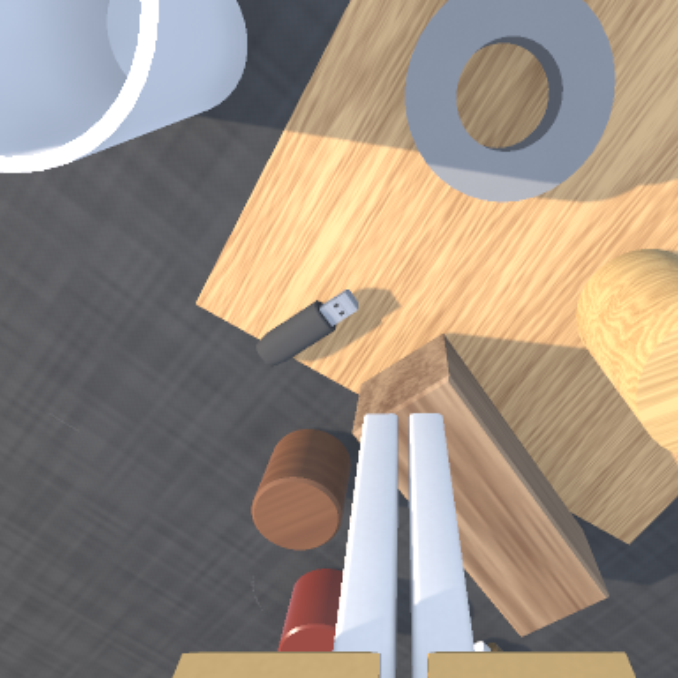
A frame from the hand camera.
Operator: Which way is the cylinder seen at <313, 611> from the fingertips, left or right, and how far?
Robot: Left: 3.9 centimetres
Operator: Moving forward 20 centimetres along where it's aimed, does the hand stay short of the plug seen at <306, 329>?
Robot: No
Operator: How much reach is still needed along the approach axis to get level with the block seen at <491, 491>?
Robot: 8.4 centimetres
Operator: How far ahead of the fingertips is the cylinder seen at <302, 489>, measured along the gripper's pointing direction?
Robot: 9.0 centimetres
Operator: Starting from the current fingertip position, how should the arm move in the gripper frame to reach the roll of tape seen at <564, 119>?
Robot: Right: 4.9 centimetres, then up: 5.2 centimetres, then forward: 10.1 centimetres
